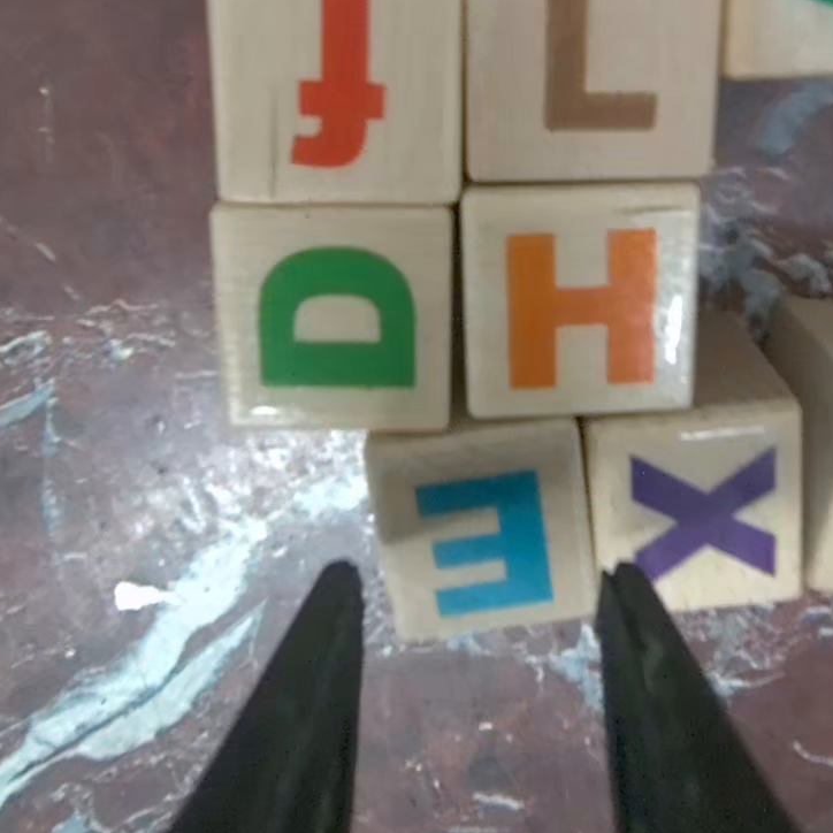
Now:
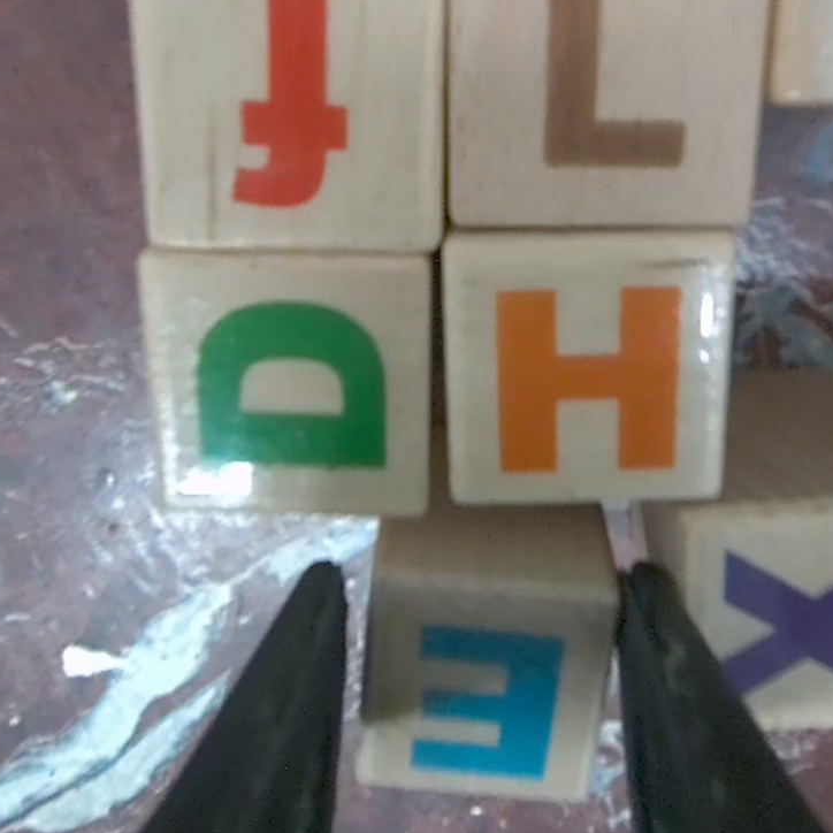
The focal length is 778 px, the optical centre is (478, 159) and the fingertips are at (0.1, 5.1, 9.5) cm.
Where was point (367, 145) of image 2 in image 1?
[401, 115]
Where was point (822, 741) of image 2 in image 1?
[788, 650]
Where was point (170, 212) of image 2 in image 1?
[238, 173]
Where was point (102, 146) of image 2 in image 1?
[158, 131]
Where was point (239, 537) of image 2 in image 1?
[275, 477]
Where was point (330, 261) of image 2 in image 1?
[370, 212]
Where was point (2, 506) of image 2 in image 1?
[64, 454]
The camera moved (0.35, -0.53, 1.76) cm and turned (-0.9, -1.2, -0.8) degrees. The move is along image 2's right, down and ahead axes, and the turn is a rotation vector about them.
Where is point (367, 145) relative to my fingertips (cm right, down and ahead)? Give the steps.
Match in image 1: (401, 115)
Lens distortion: small
Corrected for the turn = (401, 115) rotated by (0.9, 1.2, 0.8) degrees = (418, 102)
Disparity in x = 418 - 367 = 51 px
Pixels from centre = 418 - 478 = -60 px
Depth = (focal length * move right - pixels from centre * move ahead) / disparity = (778 * 0.35 - (-60) * 1.76) / 51 = (272.3 - (-105.6)) / 51 = 377.9 / 51 = 7.4 cm
Right of the camera = (x - centre x) * depth / focal length = (367 - 478) * 7.4 / 778 = -1.1 cm
Down from the camera = (y - centre y) * depth / focal length = (145 - 159) * 7.4 / 778 = -0.1 cm
Offset = (right, down, depth) - fingertips = (-1.1, -0.1, 7.4) - (0.1, 5.1, 9.5) = (-1.2, -5.2, -2.1) cm
Between the fingers? no
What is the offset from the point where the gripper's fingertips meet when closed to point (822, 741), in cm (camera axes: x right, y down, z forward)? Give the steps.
Match in image 1: (788, 650)
Lens distortion: small
Corrected for the turn = (788, 650) rotated by (0.9, 1.2, 0.8) degrees = (797, 642)
Disparity in y = 642 - 741 = -99 px
Pixels from centre = 642 - 159 = 483 px
Depth = (focal length * move down - pixels from centre * move ahead) / disparity = (778 * (-0.53) - 483 * 1.76) / (-99) = (-412.34 - 850.08) / (-99) = -1262.42 / (-99) = 12.8 cm
Right of the camera: about 5.6 cm
Down from the camera: about 9.0 cm
Offset = (right, down, depth) - fingertips = (5.6, 9.0, 12.8) - (0.1, 5.1, 9.5) = (5.5, 3.9, 3.3) cm
Between the fingers? no
